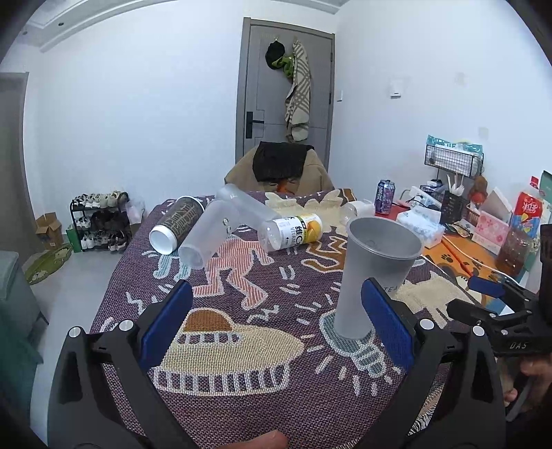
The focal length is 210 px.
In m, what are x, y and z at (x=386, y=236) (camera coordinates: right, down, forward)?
(0.130, 0.019, 0.226)

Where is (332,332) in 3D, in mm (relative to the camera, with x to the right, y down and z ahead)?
(77, 151, 254)

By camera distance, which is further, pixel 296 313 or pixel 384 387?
pixel 296 313

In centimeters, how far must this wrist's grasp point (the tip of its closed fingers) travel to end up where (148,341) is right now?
8.5

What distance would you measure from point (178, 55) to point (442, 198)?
6.829 ft

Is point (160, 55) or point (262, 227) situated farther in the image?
point (160, 55)

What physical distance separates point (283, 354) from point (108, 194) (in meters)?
1.92

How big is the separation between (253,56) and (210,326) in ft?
6.36

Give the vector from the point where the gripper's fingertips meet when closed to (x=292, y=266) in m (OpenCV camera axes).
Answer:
(0.032, 0.051, 0.260)

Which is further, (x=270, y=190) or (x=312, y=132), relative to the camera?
(x=312, y=132)

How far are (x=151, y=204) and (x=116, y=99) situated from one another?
41.38 inches

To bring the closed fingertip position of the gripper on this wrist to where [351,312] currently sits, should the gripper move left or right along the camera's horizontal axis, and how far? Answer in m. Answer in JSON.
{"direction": "right", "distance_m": 0.086}

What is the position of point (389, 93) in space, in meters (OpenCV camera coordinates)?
(0.744, -0.834, 1.059)

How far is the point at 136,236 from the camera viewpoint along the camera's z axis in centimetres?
41.0

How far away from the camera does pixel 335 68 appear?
159.1 centimetres

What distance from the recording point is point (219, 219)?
1.371ft

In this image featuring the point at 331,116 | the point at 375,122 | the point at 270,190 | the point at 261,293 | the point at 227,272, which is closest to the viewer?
the point at 261,293

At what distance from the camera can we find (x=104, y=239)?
1.48 meters

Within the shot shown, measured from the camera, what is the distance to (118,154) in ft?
4.70

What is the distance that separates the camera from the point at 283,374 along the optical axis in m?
0.19

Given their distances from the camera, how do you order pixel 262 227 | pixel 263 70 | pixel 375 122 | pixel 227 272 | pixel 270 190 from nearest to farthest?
1. pixel 227 272
2. pixel 262 227
3. pixel 270 190
4. pixel 375 122
5. pixel 263 70

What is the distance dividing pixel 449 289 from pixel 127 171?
2.15 metres

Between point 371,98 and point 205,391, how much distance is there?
1706 millimetres

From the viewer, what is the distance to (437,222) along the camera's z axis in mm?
461

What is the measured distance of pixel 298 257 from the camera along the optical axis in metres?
0.42

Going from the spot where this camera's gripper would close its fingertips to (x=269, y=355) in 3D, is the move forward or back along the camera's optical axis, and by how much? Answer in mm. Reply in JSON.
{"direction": "forward", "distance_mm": 87}

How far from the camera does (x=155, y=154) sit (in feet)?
5.10
